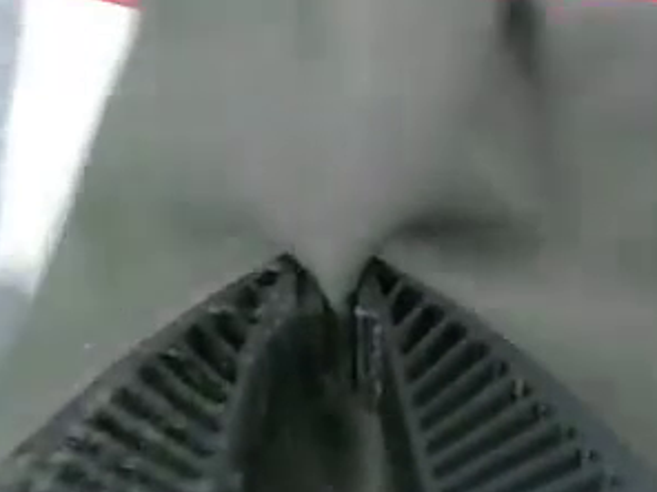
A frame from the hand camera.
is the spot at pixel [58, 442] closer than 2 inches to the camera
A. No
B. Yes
A
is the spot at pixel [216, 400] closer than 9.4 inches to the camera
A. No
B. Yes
B
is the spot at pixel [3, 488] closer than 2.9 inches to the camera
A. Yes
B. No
B
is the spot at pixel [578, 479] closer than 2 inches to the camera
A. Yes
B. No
B
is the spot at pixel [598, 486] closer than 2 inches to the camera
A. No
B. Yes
A
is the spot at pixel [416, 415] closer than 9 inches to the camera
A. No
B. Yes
B
